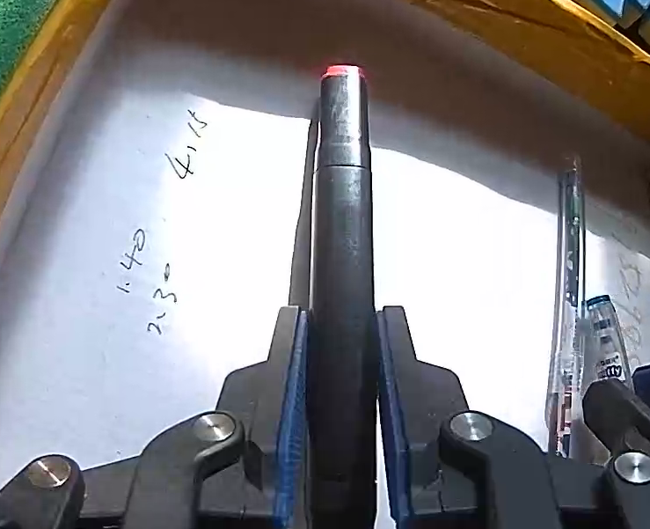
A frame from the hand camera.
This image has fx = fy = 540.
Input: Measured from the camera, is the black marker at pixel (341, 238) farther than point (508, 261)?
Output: No
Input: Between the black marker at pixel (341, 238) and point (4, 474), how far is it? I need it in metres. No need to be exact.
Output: 0.10 m
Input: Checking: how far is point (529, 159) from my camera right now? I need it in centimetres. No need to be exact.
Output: 18 cm
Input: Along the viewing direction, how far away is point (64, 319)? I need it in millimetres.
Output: 119 mm
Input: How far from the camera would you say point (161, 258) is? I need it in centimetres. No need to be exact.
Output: 13 cm
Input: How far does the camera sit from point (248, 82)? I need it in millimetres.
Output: 149 mm
